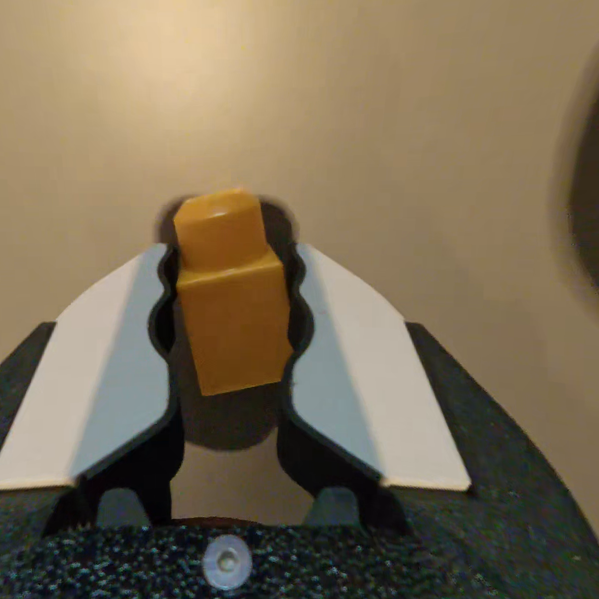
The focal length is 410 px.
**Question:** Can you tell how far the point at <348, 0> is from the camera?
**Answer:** Around 0.126 meters.

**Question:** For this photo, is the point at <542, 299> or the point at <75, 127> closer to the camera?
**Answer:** The point at <75, 127>.

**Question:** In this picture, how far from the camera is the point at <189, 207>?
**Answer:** It's about 0.117 meters away.

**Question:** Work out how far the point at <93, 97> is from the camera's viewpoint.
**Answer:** Roughly 0.116 meters.

